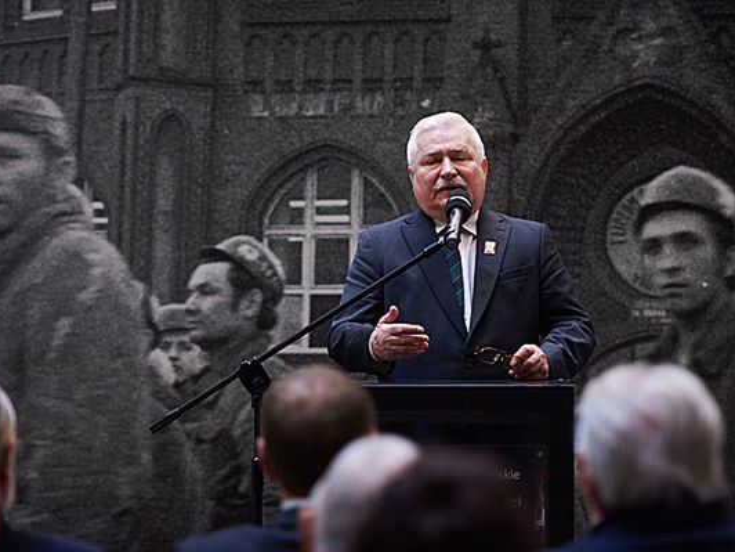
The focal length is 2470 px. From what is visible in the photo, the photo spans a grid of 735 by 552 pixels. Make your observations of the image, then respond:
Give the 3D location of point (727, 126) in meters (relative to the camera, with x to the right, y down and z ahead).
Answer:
(2.35, -0.97, 16.17)

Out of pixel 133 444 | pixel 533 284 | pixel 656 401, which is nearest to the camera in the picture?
pixel 656 401

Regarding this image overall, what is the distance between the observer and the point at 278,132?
17.1 m

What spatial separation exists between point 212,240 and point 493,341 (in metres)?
8.15

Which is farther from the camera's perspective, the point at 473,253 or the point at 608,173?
the point at 608,173

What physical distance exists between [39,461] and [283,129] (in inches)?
112

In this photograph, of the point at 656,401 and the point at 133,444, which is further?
the point at 133,444

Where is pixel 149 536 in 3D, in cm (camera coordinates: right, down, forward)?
(-142, 169, 1611)

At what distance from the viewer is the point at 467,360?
8.80 metres

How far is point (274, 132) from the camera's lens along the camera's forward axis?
17094 mm

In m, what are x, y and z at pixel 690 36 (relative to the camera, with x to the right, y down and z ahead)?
(2.14, -1.58, 16.40)

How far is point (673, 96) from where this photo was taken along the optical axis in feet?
53.8

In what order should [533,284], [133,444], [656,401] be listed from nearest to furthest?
[656,401] < [533,284] < [133,444]

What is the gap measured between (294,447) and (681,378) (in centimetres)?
99

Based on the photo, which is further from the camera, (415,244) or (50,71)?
(50,71)

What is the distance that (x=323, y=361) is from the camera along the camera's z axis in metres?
16.2

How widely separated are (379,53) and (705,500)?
12.8 m

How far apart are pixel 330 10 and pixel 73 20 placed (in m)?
1.83

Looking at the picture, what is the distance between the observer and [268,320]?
16.5m

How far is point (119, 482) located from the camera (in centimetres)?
1626

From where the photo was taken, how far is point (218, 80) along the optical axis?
56.4 ft

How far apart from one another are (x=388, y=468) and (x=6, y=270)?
43.7 feet

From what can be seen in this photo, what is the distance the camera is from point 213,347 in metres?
16.5
